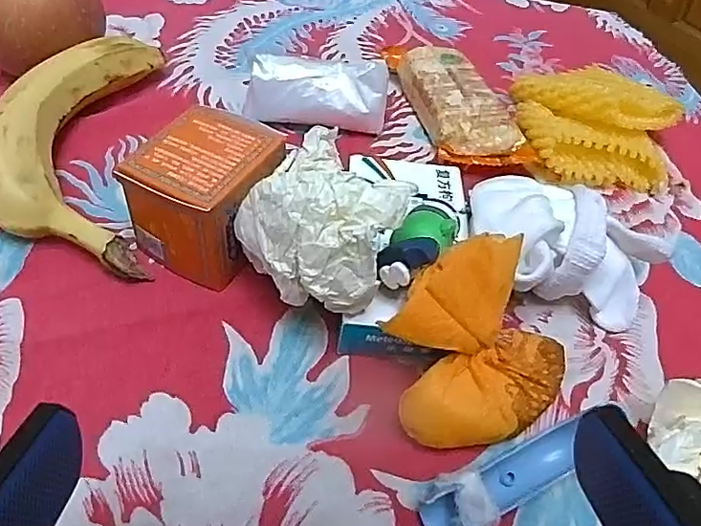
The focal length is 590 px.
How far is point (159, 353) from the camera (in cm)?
20.2
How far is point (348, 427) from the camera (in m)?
0.19
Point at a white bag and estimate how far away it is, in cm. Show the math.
Pixel: (314, 90)
Edges: (247, 83), (386, 98)
Apparent size = √((386 - 247)² + (98 - 83)²) = 140 px
Real size ≈ 6.8 cm
Distance = focal length × real size / apparent size = 590 × 6.8 / 140 = 28.7 cm
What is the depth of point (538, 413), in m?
0.18
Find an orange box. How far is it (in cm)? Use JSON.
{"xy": [199, 190], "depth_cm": 19.5}
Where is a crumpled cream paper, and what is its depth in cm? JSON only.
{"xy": [318, 229], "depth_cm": 17.4}
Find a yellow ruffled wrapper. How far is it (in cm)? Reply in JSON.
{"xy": [596, 123], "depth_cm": 28.7}
